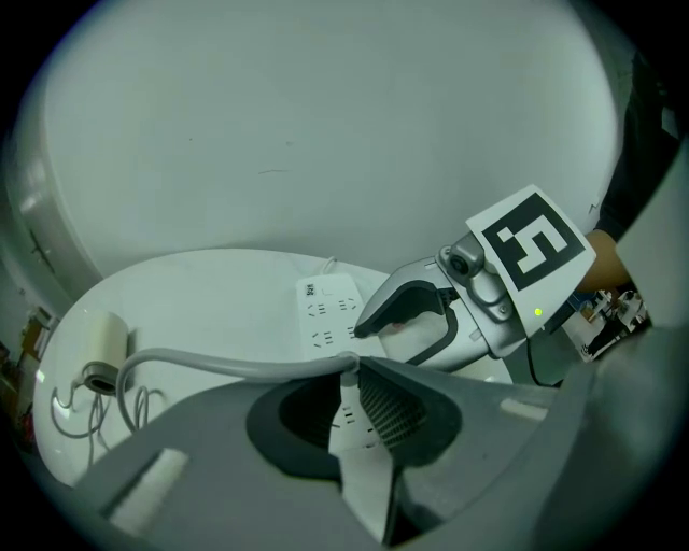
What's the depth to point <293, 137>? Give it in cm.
Around 22.5 cm
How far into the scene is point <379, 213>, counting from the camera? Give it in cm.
Around 35.1 cm
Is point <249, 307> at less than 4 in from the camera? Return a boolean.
False
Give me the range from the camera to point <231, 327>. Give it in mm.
Around 198 mm
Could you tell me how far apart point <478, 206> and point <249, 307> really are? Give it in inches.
Around 23.5 in
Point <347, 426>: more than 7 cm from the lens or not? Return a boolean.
True
